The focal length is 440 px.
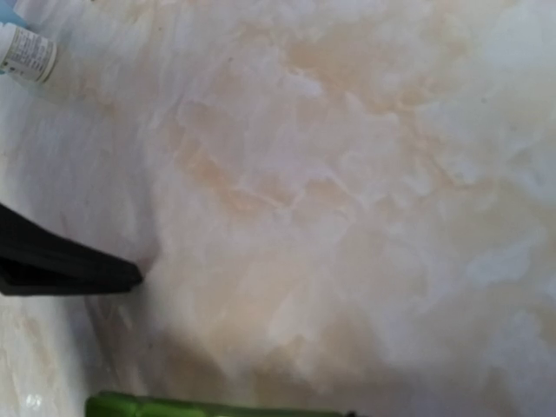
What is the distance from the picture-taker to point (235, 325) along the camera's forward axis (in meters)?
0.132

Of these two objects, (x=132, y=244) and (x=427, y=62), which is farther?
(x=132, y=244)

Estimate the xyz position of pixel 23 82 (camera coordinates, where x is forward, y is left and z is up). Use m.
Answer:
(0.348, 0.219, 0.110)

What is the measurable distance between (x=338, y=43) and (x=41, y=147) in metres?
0.229

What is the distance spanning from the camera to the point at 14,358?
0.789ft

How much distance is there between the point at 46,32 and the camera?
0.339m

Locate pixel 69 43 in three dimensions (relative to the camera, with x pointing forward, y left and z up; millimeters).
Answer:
(288, 145, 118)

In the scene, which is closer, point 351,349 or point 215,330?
point 351,349

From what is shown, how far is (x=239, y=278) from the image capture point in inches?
5.30

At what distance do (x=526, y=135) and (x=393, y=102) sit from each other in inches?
1.40

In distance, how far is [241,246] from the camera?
137mm

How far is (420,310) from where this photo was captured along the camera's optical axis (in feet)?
0.318

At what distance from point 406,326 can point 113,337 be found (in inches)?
4.92

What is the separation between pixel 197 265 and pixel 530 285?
0.335ft

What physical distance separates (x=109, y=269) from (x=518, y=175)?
0.435ft

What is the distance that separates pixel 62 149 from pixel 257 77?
156 millimetres

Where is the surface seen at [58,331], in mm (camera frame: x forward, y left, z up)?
(206, 109, -62)

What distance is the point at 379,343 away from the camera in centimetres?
10.2

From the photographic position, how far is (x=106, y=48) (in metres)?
0.241

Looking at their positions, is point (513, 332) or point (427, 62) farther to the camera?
point (427, 62)

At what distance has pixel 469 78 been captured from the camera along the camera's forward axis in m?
0.100

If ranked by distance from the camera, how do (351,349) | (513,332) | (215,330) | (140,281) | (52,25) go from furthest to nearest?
(52,25) > (140,281) > (215,330) > (351,349) > (513,332)

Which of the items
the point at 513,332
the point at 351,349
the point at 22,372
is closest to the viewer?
the point at 513,332
